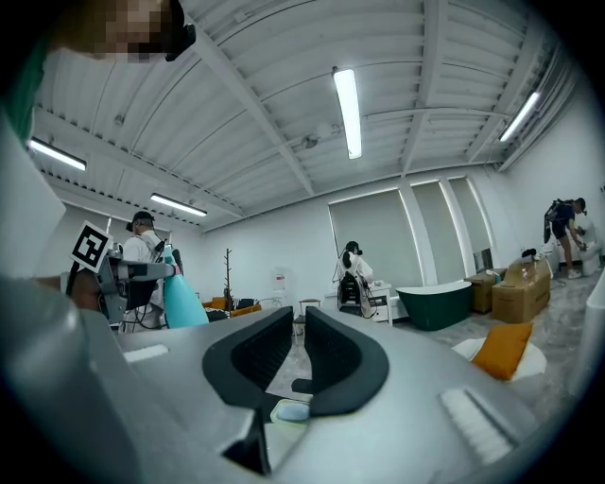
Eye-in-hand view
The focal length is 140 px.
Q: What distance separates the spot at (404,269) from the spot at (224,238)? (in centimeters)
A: Approximately 408.8 centimeters.
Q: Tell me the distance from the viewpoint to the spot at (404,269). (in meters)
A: Approximately 2.148 meters.
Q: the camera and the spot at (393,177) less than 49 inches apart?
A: Nope.
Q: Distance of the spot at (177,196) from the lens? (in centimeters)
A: Approximately 222.2 centimeters.
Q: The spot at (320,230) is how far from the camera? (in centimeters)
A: Approximately 274.2 centimeters.
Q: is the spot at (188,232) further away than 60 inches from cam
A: Yep.
